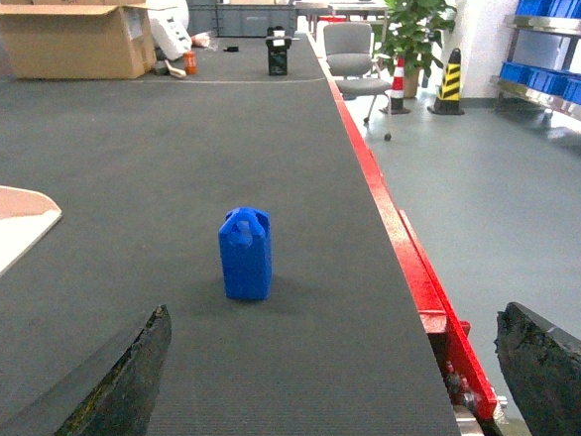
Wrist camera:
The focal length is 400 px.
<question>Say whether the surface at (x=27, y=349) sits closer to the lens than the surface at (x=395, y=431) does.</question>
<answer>no</answer>
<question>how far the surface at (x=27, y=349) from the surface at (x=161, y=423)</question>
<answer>Around 16.1cm, point to point.</answer>
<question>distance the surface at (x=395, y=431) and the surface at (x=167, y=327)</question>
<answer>Roughly 26.1cm in a straight line.</answer>
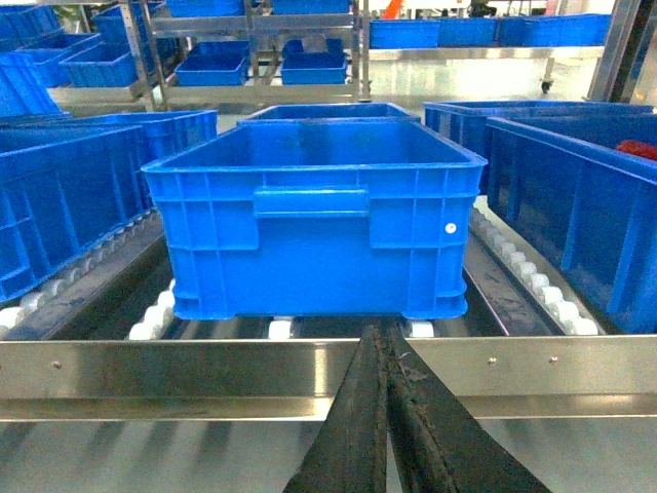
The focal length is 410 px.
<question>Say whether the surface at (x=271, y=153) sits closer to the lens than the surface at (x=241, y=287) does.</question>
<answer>no</answer>
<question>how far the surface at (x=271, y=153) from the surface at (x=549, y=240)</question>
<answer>Around 49.4cm, point to point.</answer>
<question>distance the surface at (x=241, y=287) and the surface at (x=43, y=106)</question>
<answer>Roughly 107.3cm in a straight line.</answer>
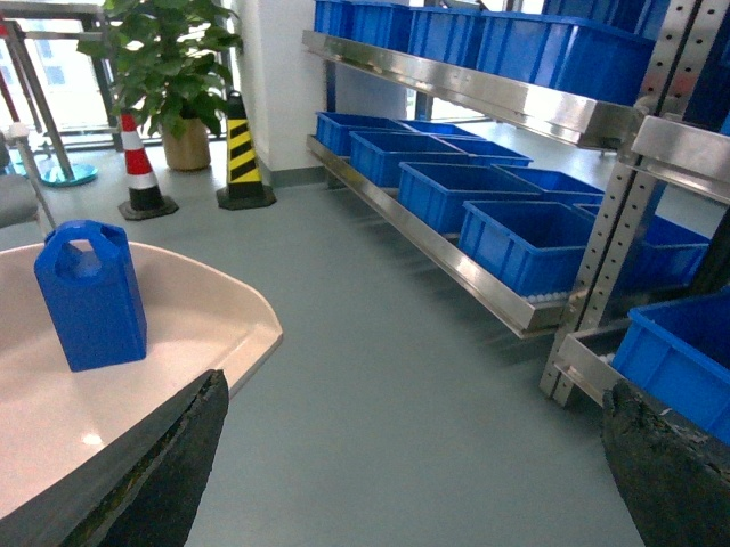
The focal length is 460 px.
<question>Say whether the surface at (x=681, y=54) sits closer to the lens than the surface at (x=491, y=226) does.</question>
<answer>yes</answer>
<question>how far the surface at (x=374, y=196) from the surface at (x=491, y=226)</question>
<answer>Around 77.9cm, point to point.</answer>
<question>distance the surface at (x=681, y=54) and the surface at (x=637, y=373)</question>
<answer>Roughly 68.7cm in a straight line.</answer>
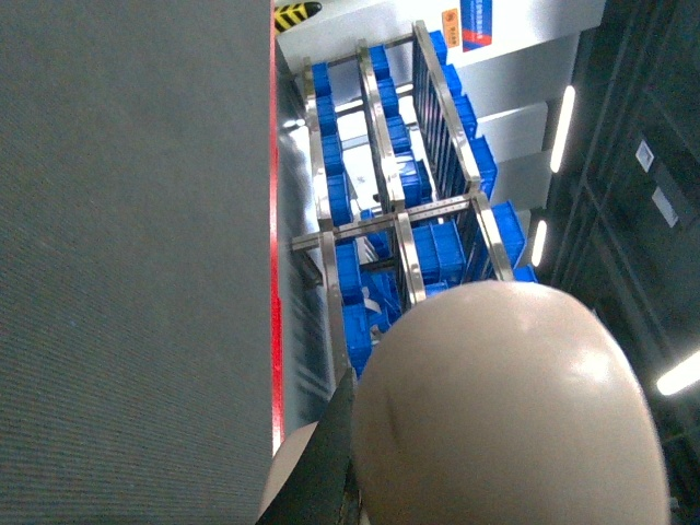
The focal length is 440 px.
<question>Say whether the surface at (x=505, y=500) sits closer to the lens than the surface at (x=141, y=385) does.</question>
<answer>yes</answer>
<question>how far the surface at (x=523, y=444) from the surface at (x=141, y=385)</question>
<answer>Around 26.1cm, point to point.</answer>
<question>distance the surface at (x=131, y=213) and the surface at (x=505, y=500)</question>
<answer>Roughly 30.3cm in a straight line.</answer>
